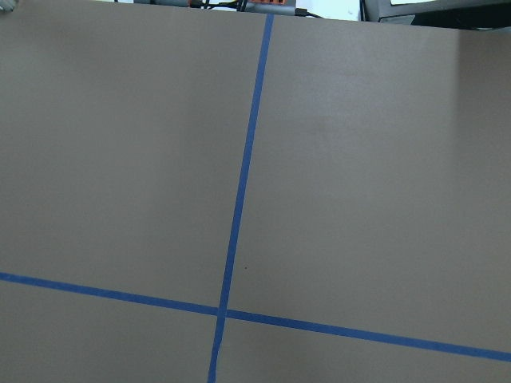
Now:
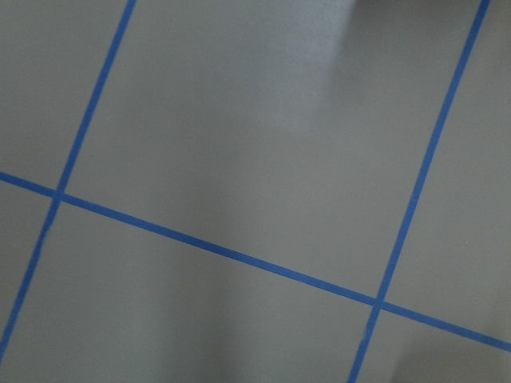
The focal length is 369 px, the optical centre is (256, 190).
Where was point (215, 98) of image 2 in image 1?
[349, 190]
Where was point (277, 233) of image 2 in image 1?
[444, 310]
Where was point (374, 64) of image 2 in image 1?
[493, 127]
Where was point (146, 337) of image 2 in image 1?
out of view
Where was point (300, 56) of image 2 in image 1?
[420, 135]
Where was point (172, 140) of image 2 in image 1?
[318, 238]
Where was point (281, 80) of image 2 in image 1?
[408, 160]
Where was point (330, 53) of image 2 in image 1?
[448, 126]
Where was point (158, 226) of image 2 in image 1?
[324, 325]
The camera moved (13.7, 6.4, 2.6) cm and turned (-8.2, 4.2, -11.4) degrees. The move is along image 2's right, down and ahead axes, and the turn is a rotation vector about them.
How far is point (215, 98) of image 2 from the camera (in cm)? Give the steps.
Same point in image 1: (349, 190)
Lens distortion: small
Without the rotation = (349, 190) rotated by (8.2, -4.2, 11.4) degrees = (325, 153)
Parallax in x = 325 − 215 = 110 px
Pixels from centre = 325 − 256 = 69 px
Depth = (focal length × move right − pixels from centre × move ahead) / parallax = (369 × 13.7 − 69 × 2.6) / 110 = (5055.3 − 179.4) / 110 = 4875.9 / 110 = 44.3 cm
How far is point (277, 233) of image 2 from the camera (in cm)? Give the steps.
Same point in image 1: (444, 310)
Lens distortion: small
Without the rotation = (444, 310) rotated by (8.2, -4.2, 11.4) degrees = (384, 281)
Parallax in x = 384 − 277 = 107 px
Pixels from centre = 384 − 256 = 128 px
Depth = (focal length × move right − pixels from centre × move ahead) / parallax = (369 × 13.7 − 128 × 2.6) / 107 = (5055.3 − 332.8) / 107 = 4722.5 / 107 = 44.1 cm
